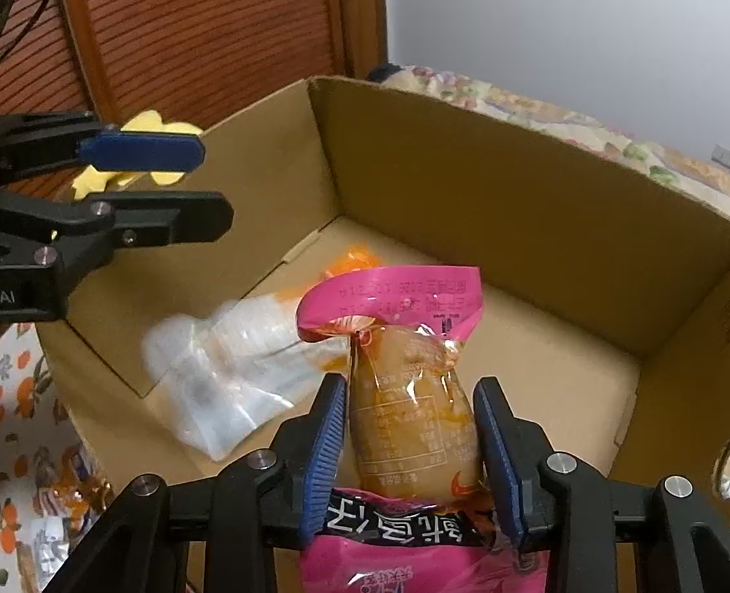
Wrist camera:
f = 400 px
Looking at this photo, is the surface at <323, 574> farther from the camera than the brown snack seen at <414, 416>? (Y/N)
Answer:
N
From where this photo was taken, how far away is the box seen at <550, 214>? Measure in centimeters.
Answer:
Around 20.8 cm.
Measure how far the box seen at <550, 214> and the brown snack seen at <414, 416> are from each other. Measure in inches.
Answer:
6.4 in or so.
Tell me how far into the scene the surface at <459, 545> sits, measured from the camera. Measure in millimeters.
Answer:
That's 80 mm.
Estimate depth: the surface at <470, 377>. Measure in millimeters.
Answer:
The depth is 236 mm.
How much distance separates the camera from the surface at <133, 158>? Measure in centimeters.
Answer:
Looks like 15.1 cm.
